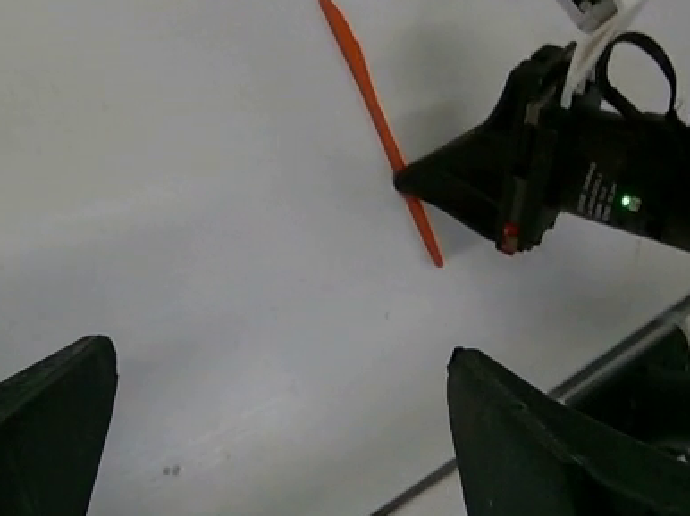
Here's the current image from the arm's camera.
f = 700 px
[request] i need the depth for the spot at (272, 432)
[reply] About 378 millimetres.
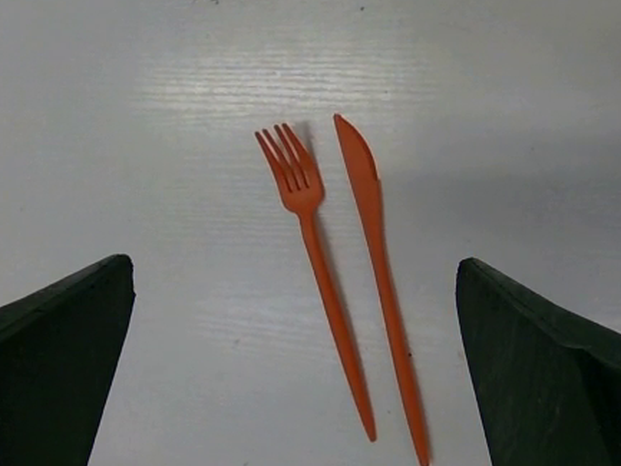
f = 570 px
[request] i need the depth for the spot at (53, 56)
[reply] About 314 millimetres.
